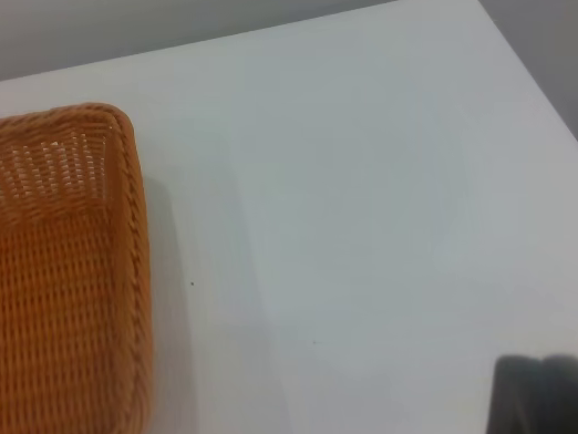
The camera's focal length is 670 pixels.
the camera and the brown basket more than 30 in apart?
no
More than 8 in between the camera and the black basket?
This image doesn't seem to have a black basket in it.
